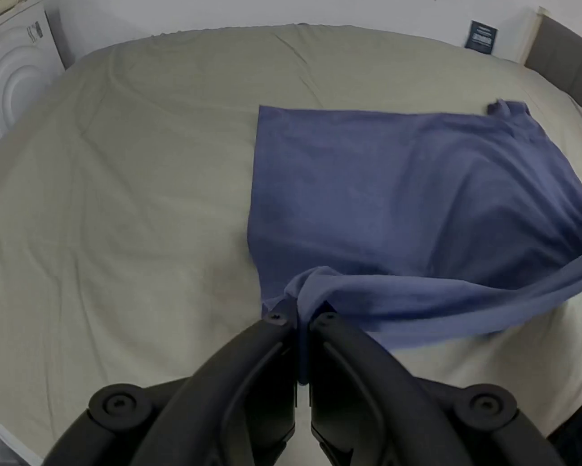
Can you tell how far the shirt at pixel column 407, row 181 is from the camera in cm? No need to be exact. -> 30
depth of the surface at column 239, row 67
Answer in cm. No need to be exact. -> 46
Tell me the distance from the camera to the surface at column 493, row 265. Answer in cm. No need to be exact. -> 24
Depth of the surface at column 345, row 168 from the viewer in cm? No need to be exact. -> 31
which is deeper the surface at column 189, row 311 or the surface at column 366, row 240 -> surface at column 366, row 240
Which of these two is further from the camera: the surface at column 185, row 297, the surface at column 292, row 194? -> surface at column 292, row 194
